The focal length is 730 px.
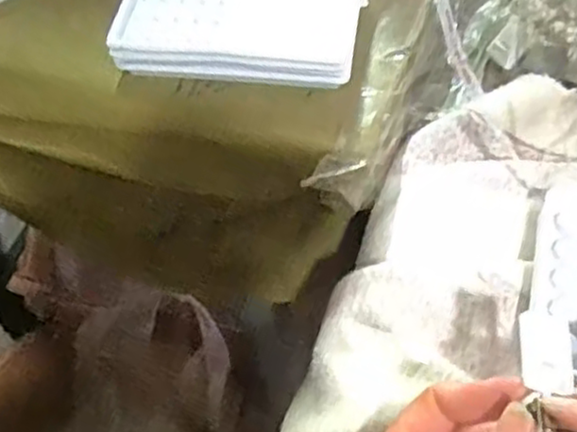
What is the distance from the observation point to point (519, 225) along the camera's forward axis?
377 millimetres

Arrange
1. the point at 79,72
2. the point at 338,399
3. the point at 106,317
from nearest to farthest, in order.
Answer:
1. the point at 338,399
2. the point at 79,72
3. the point at 106,317

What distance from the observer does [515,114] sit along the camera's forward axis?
15.81 inches

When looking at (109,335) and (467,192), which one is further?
(109,335)

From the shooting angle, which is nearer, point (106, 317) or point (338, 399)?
point (338, 399)

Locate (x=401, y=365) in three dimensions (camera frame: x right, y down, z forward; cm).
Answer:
(5.1, 6.7, 33.0)

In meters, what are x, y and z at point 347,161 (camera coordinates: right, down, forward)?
(0.030, -0.028, 0.372)

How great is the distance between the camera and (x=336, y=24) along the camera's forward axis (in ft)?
1.315

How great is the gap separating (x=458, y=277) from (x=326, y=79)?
0.126 meters

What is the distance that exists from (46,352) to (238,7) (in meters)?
0.596

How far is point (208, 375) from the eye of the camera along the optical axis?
0.780m

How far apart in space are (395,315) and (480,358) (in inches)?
1.68

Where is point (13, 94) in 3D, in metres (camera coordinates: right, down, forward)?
(-0.164, -0.073, 0.433)

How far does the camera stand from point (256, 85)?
40.0 cm

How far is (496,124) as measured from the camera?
0.402 meters

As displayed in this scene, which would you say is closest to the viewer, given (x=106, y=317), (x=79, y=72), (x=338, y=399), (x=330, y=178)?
(x=338, y=399)

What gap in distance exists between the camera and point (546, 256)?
13.73 inches

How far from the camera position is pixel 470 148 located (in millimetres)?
401

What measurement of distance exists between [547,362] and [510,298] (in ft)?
0.274

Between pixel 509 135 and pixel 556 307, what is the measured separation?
0.377ft

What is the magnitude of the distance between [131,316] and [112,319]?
0.069 ft

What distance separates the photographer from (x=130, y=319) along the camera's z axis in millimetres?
840

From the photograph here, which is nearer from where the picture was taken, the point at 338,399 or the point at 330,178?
the point at 338,399
